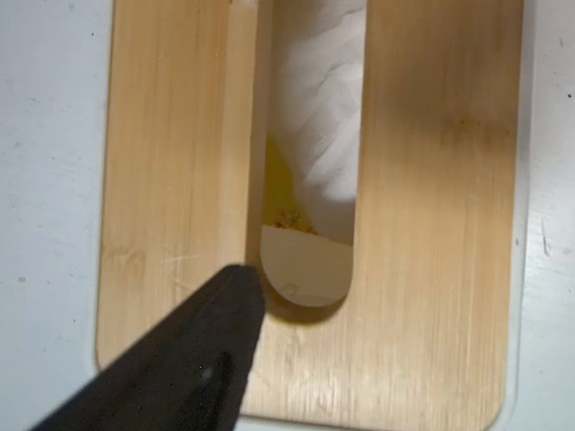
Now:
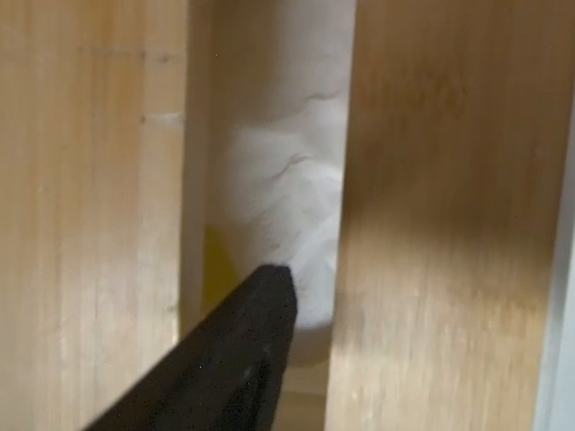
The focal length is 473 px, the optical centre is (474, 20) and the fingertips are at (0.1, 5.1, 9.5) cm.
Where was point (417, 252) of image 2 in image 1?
[417, 96]
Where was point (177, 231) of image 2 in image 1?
[251, 89]
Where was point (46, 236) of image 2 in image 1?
[163, 91]
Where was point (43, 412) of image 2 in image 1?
[153, 231]
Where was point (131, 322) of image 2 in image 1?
[212, 162]
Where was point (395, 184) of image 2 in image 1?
[400, 43]
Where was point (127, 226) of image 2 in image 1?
[217, 81]
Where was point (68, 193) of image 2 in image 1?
[179, 58]
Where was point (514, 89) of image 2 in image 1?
out of view
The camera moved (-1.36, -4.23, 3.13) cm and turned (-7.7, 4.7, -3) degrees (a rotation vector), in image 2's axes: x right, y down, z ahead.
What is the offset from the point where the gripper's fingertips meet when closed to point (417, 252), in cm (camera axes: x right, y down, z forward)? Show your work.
Match in image 1: (417, 96)
Lens distortion: small
Without the rotation = (417, 96) rotated by (7.7, -4.7, 3) degrees = (376, 28)
Parallax in y = 28 - 252 = -224 px
Pixels from centre = 28 - 20 = 8 px
Depth = (focal length · move down - pixels from centre · move ahead) / parallax = (473 · (-4.23) - 8 · 3.13) / (-224) = (-2000.79 - 25.04) / (-224) = -2025.83 / (-224) = 9.0 cm
Right of the camera ≈ -1.1 cm
Down from the camera ≈ 4.1 cm
From the fingertips = (right, down, depth) - fingertips = (-1.1, 4.1, 9.0) - (0.1, 5.1, 9.5) = (-1.2, -1.0, -0.5) cm
Between the fingers? maybe
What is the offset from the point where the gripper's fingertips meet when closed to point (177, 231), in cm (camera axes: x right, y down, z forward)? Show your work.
Match in image 1: (251, 89)
Lens distortion: small
Without the rotation = (251, 89) rotated by (7.7, -4.7, 3) degrees = (202, 13)
Parallax in y = 13 - 231 = -218 px
Pixels from centre = 13 - 20 = -7 px
Depth = (focal length · move down - pixels from centre · move ahead) / parallax = (473 · (-4.23) - (-7) · 3.13) / (-218) = (-2000.79 - (-21.91)) / (-218) = -1978.88 / (-218) = 9.1 cm
Right of the camera ≈ -5.7 cm
Down from the camera ≈ 3.8 cm
From the fingertips = (right, down, depth) - fingertips = (-5.7, 3.8, 9.1) - (0.1, 5.1, 9.5) = (-5.8, -1.3, -0.4) cm
Between the fingers? no
